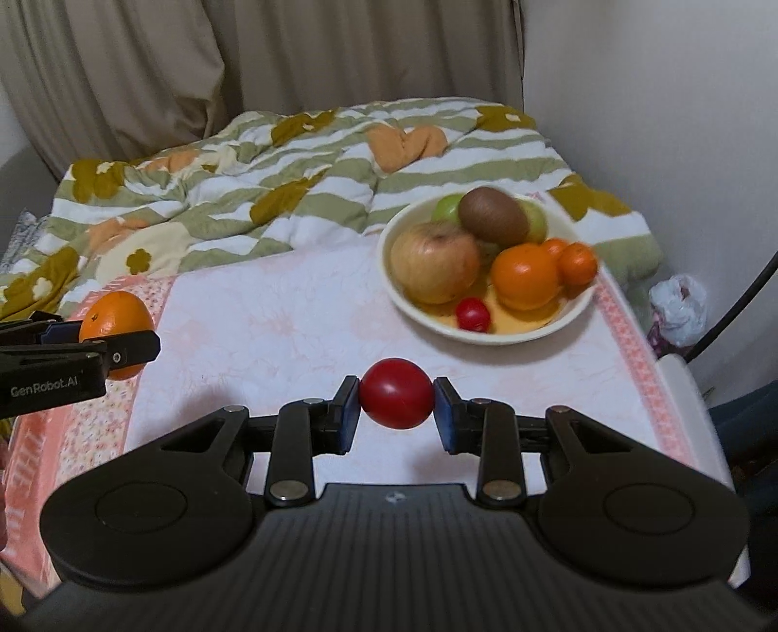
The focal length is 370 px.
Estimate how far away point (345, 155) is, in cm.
80.7
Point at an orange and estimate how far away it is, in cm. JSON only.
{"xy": [114, 316], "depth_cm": 15.9}
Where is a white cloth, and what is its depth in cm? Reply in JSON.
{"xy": [273, 321], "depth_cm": 32.5}
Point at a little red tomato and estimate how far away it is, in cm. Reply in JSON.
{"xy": [473, 315], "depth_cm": 27.2}
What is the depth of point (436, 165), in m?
0.833
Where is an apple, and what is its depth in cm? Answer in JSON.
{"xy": [435, 268], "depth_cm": 26.7}
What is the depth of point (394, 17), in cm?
102.5
